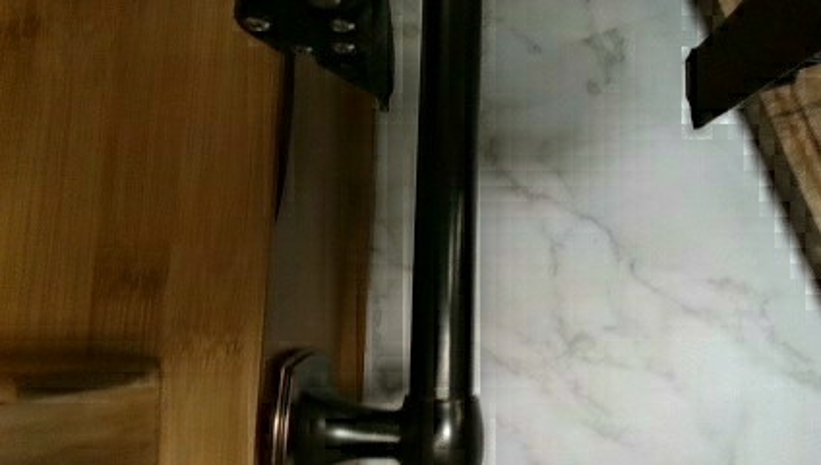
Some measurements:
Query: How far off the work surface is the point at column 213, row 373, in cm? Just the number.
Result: 12.9
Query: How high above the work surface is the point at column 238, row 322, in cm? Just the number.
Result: 12.9
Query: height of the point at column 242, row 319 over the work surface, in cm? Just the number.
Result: 12.9
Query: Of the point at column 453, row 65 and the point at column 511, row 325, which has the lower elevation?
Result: point at column 511, row 325
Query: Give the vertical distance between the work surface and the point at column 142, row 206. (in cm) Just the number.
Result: 13.0
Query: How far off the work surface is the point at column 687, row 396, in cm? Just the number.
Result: 0.0
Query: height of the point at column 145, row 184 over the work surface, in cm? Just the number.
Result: 13.0
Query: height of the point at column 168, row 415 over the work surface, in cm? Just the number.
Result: 13.0
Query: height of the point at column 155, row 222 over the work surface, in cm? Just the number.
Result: 13.0
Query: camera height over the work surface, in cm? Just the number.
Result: 27.9
